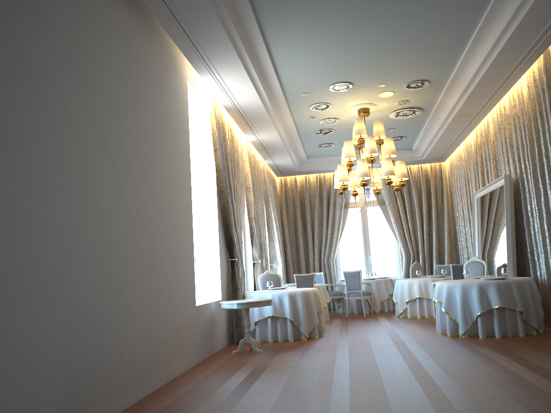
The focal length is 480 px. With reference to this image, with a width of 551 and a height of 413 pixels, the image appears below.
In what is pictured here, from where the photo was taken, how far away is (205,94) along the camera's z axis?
7.99 m

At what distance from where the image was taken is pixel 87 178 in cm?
404

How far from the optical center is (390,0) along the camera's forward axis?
5771mm

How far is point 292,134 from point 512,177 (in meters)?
4.63

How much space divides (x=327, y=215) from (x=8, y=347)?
1176 centimetres

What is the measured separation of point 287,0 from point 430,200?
9.79 metres

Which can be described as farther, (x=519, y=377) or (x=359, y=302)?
(x=359, y=302)

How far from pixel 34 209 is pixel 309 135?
848cm

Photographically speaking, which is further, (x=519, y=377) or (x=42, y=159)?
(x=519, y=377)

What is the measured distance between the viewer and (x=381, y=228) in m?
20.7

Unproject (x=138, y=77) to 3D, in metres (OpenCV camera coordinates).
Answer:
(-1.52, -1.42, 5.27)

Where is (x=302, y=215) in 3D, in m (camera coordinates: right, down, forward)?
(0.83, 0.27, 14.56)

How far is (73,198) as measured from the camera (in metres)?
3.81

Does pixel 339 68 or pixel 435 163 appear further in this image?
pixel 435 163

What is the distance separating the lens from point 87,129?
411 centimetres

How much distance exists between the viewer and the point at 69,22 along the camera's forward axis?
3.96 metres

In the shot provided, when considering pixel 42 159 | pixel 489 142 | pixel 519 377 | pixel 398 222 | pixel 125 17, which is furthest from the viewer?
pixel 398 222

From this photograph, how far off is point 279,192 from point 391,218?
11.4 feet

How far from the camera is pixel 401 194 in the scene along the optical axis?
14.2m

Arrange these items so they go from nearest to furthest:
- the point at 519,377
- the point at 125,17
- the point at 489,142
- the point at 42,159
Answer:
the point at 42,159
the point at 519,377
the point at 125,17
the point at 489,142

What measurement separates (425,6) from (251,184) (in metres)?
5.48

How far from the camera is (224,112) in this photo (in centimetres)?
896

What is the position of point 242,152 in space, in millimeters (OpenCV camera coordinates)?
(-695, -1124, 10015)
